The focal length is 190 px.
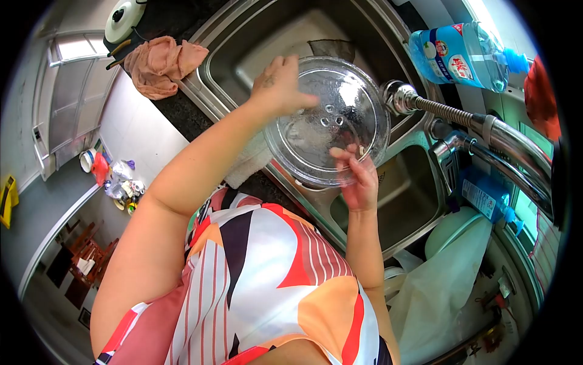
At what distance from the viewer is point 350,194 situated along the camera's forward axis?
336mm

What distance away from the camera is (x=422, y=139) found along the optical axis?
33.0 cm

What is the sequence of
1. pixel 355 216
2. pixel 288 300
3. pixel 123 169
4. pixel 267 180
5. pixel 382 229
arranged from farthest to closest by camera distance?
1. pixel 123 169
2. pixel 382 229
3. pixel 267 180
4. pixel 355 216
5. pixel 288 300

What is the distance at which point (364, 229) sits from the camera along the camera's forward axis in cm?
33.0

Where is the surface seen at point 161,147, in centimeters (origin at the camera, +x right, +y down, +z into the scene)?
(-98.9, -30.3, 129.5)

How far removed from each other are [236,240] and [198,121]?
0.889 ft

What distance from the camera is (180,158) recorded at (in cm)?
22.1

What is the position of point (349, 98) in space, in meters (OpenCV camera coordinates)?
(0.124, -0.154, 0.298)

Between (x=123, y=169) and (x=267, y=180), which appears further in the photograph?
(x=123, y=169)

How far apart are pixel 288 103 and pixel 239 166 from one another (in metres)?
0.182

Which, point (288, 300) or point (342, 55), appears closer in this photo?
point (288, 300)

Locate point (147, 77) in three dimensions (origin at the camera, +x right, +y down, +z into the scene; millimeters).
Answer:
(-276, -222, 266)

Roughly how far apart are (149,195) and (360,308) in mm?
321

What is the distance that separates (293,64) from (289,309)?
0.318m

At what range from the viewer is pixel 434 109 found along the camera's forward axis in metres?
0.157

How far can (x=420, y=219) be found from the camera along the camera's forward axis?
497 millimetres

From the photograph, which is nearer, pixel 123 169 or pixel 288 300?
pixel 288 300

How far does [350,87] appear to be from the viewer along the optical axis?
0.296 metres

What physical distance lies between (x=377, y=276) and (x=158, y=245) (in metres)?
0.386

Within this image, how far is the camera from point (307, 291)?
6.61 inches

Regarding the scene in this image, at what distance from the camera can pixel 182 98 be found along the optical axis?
30.8 cm

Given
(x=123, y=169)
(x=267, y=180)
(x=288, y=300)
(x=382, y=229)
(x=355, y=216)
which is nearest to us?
(x=288, y=300)

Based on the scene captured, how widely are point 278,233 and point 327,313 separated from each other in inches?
4.39
